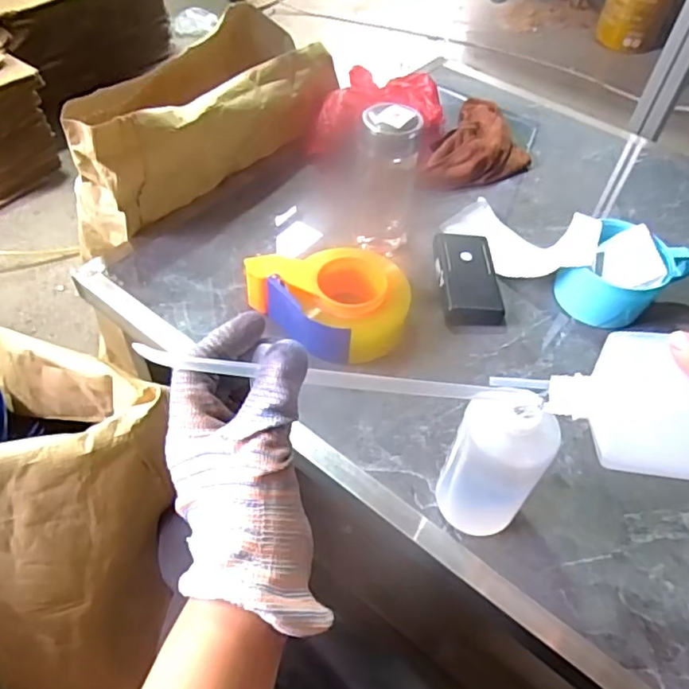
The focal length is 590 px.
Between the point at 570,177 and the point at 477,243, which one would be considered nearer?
the point at 477,243

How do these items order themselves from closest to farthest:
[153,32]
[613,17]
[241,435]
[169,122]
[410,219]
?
[241,435] < [169,122] < [410,219] < [153,32] < [613,17]

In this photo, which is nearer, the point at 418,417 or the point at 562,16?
the point at 418,417

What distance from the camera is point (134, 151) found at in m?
0.651

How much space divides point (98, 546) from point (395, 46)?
2119 mm

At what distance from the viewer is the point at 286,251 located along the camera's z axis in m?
0.744

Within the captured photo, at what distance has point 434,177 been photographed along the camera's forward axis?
810mm

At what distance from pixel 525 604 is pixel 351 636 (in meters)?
0.151

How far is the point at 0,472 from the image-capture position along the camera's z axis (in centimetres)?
53.1

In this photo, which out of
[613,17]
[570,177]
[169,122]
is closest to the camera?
[169,122]

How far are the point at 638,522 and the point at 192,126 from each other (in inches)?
25.03

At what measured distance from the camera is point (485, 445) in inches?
16.91

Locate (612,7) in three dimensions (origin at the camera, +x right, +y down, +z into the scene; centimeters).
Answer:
(101.4, -127.6, 222.2)

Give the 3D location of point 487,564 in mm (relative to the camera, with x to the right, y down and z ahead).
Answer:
(123, 189, 504)

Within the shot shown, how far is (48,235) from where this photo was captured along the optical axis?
1405 millimetres

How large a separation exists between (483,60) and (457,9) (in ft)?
1.365

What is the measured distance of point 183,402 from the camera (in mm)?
299

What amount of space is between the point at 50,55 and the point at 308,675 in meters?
1.564

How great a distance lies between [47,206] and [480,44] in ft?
5.513

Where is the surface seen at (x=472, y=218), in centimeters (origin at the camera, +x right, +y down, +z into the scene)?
(16.6, -16.3, 75.8)

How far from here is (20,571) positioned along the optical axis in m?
0.572

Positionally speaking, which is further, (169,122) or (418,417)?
(169,122)

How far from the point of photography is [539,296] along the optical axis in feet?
2.350
